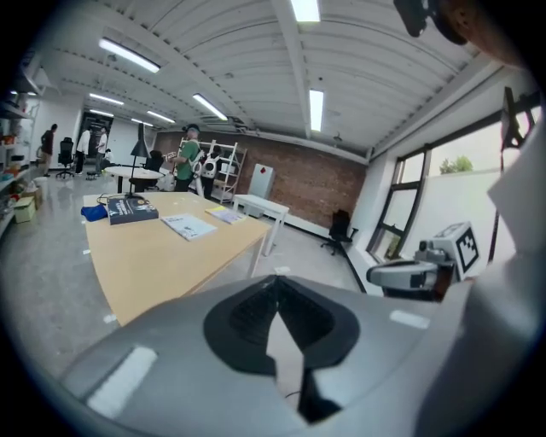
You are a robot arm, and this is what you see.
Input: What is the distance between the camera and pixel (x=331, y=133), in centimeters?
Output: Estimated at 286.6 cm.
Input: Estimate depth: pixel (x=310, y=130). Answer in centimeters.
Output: It's roughly 298.3 cm from the lens.
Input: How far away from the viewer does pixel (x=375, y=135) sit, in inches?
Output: I'd say 82.9 in.
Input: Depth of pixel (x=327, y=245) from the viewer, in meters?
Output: About 3.191 m from the camera.
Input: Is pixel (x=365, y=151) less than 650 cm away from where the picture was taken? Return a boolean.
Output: true
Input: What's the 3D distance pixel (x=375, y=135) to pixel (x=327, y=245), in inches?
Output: Straight line: 113.4 in.
